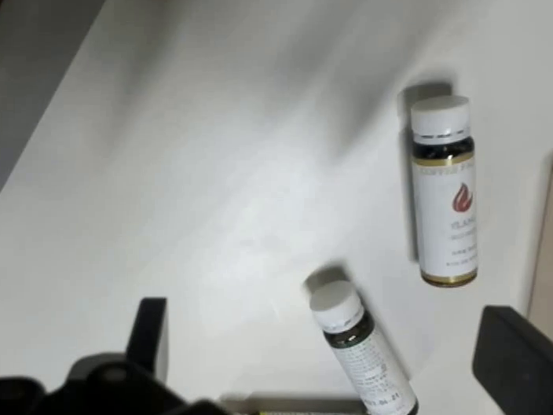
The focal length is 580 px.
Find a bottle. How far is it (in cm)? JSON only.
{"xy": [439, 114], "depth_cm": 22.1}
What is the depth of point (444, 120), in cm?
22.1
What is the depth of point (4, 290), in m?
0.273
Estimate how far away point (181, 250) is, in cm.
26.5
